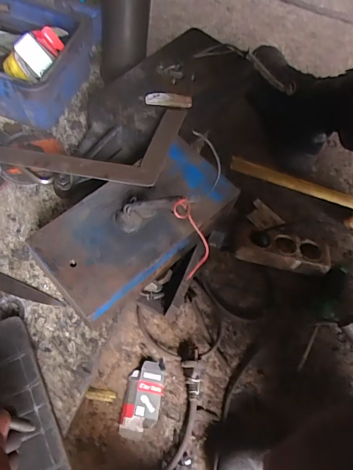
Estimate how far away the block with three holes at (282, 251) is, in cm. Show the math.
Opposite edges: (236, 239), (331, 261)
Actual size ≈ 17.4 cm
Size in pixels = √((331 - 236)² + (261 - 239)²) = 98 px
Focal length ≈ 370 px
Depth = focal length × actual size / size in pixels = 370 × 17.4 / 98 = 65.7 cm
